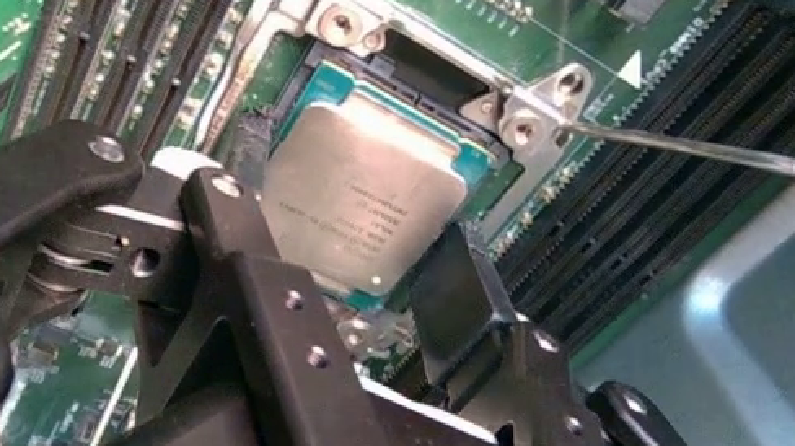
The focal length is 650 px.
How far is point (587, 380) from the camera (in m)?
0.185
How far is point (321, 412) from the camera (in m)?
0.068
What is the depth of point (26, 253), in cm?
8.6
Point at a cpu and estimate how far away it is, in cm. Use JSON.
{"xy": [370, 188], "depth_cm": 14.5}
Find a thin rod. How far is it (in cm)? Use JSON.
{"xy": [696, 150], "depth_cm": 10.8}
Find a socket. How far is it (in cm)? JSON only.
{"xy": [411, 64], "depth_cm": 13.5}
